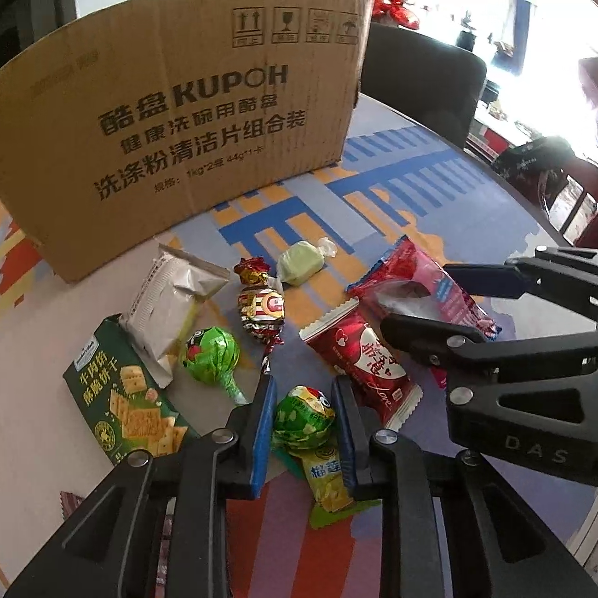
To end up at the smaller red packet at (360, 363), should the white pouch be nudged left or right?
Right

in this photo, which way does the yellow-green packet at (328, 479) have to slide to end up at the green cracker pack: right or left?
Left

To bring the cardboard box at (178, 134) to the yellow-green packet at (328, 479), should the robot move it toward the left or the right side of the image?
Right

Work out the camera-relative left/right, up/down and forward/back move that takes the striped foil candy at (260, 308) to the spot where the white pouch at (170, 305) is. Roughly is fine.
41 millimeters left; 1 millimeter up; 10 millimeters back

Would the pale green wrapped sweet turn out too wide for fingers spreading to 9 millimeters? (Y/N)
Y

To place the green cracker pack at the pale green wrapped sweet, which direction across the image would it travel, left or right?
Right

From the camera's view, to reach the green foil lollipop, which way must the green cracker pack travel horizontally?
Right

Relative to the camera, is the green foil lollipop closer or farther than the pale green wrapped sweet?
Closer

